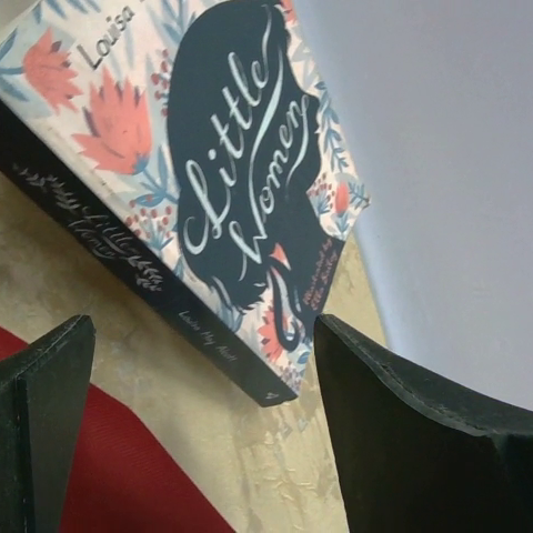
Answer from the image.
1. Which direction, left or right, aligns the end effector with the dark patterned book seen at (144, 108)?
Left
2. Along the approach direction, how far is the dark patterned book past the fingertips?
48 millimetres
